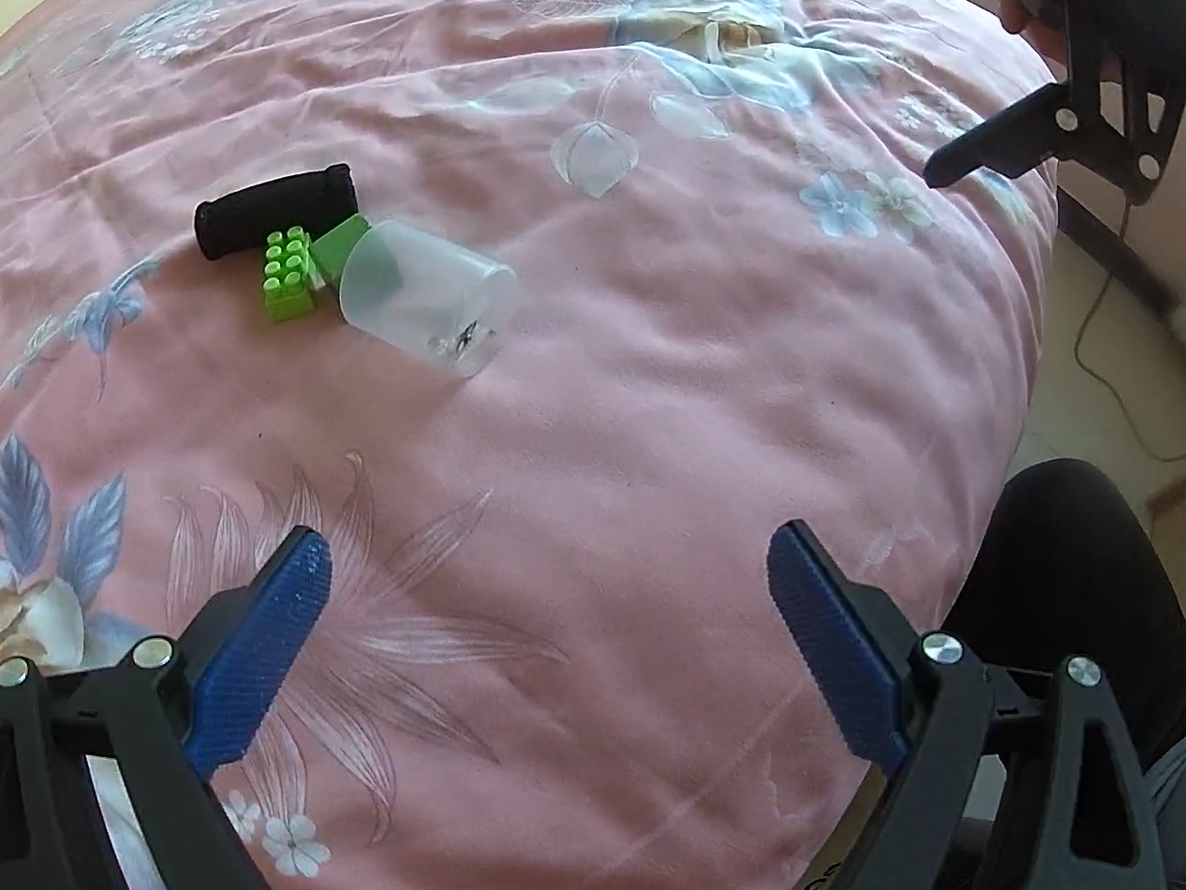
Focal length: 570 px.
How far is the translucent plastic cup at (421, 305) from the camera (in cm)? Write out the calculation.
Actual size: about 4.6 cm
Opposite edges: (402, 351), (448, 241)
Apparent size = sqrt((448 - 402)^2 + (351 - 241)^2) = 119 px
Depth = focal length * actual size / apparent size = 570 * 4.6 / 119 = 22.0 cm
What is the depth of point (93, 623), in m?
0.17
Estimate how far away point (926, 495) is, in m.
0.20
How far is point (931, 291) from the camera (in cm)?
24.0
